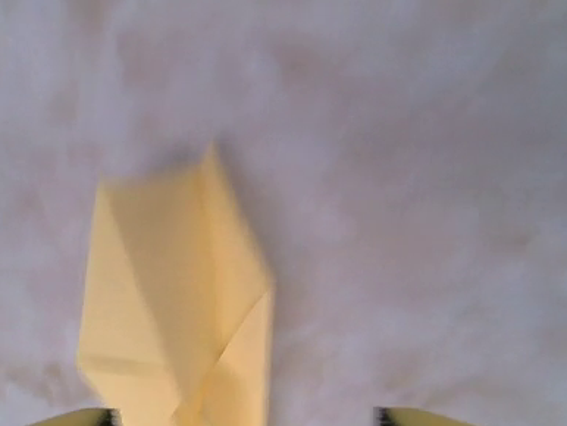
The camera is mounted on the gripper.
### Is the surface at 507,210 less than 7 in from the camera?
No

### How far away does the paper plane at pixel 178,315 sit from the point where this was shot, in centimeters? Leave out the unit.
28.0

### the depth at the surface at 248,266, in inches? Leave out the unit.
11.0

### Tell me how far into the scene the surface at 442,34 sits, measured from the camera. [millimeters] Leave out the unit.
311

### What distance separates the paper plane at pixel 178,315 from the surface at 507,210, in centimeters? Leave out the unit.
16.7

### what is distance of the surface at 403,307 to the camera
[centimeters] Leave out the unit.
27.5

